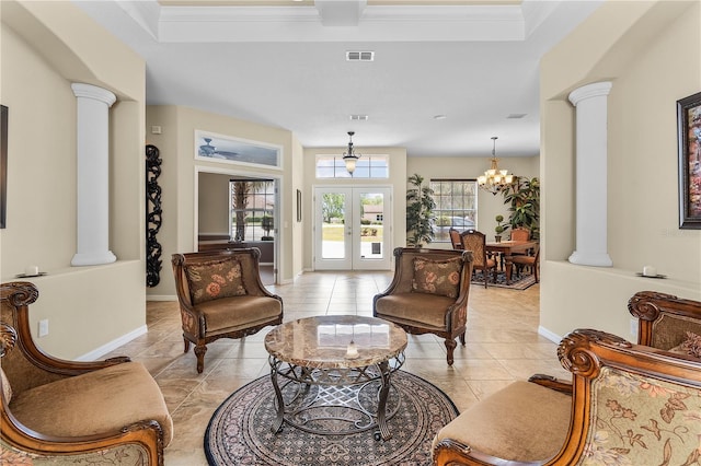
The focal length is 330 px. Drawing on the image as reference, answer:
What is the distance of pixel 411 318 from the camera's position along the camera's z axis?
2906 millimetres

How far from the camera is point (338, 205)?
7785 mm

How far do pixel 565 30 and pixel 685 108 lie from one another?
1274 millimetres

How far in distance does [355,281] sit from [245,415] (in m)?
4.48

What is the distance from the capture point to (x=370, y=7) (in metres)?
3.06

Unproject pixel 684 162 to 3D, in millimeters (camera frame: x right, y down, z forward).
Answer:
(2406, -510, 2346)

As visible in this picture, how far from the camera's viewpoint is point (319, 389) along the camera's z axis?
7.61 feet

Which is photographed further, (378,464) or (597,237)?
(597,237)

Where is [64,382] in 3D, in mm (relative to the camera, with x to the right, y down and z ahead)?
(-1324, 691, 1503)

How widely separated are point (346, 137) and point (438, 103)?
237cm

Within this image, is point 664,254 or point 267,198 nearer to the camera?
point 664,254

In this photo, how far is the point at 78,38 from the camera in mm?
2730

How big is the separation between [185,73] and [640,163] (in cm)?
472

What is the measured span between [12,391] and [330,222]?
652 centimetres

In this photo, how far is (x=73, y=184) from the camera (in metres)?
3.09

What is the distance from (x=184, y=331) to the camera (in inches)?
111

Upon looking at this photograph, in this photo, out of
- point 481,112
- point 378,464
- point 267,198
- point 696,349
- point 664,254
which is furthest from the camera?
point 267,198

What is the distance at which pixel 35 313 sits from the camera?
2412 mm

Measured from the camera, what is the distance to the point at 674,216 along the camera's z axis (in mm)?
2488

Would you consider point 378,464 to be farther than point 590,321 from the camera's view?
No

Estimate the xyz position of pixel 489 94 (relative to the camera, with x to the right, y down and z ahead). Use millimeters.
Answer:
(1902, -1902, 4465)

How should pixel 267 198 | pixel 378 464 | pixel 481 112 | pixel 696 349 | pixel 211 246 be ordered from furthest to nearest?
pixel 267 198, pixel 211 246, pixel 481 112, pixel 378 464, pixel 696 349

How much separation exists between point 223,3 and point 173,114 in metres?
2.30
